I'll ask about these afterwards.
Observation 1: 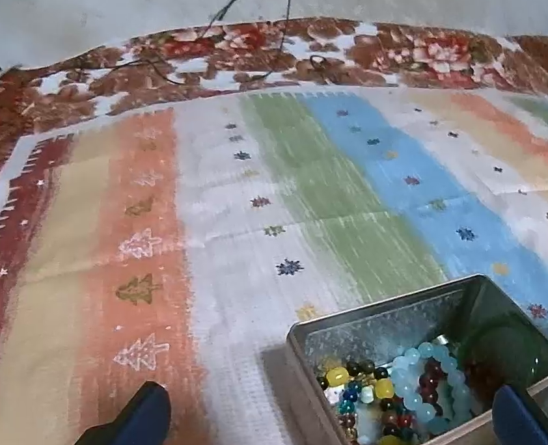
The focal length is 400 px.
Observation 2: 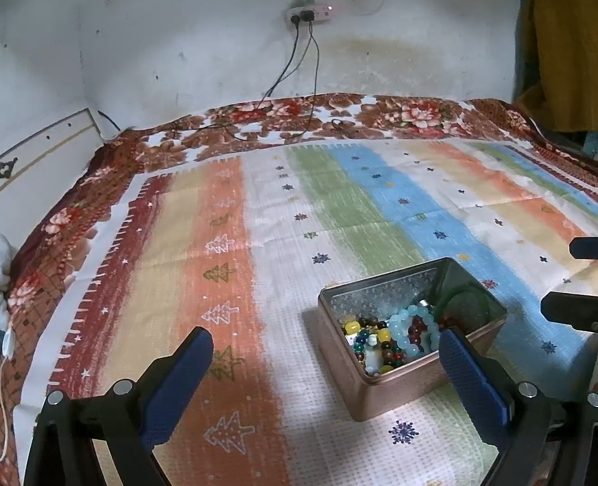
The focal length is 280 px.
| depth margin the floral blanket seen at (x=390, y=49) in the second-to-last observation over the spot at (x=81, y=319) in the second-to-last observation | 657 millimetres |
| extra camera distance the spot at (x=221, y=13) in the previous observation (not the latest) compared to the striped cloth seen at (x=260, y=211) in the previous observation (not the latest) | 596 millimetres |
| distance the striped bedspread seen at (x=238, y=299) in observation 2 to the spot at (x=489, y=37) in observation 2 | 1629 millimetres |
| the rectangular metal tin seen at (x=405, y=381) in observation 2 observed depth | 162 millimetres |
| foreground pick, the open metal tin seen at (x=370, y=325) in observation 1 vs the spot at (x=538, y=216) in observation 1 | the open metal tin seen at (x=370, y=325) in observation 1 |
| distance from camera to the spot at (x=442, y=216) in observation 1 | 411 millimetres |
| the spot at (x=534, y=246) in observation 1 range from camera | 362 millimetres |
